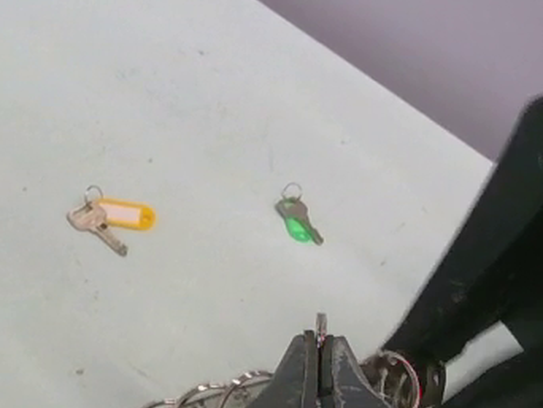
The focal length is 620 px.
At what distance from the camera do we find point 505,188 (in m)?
0.170

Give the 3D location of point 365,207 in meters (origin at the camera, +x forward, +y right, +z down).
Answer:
(0.583, 0.089, 0.004)

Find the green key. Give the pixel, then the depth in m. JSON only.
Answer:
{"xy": [297, 223], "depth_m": 0.533}

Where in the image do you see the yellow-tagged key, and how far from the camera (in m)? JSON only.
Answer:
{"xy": [111, 219], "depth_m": 0.472}

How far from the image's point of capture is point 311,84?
2.363ft

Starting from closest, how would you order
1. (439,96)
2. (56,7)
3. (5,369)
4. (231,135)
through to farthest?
(5,369) < (231,135) < (56,7) < (439,96)

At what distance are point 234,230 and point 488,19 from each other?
0.443 meters

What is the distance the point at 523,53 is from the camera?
73.3 centimetres

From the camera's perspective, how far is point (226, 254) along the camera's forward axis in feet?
1.586

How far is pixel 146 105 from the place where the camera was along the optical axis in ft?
1.943

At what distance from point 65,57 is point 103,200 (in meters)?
0.191

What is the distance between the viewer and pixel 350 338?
456mm

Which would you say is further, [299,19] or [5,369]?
[299,19]

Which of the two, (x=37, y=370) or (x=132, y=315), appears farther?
(x=132, y=315)

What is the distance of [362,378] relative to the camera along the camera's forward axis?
11.1 centimetres

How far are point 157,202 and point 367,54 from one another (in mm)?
459

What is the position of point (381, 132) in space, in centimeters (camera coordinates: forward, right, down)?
(69.3, 12.3, -7.8)

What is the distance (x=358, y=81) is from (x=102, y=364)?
1.637ft

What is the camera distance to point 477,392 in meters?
0.174
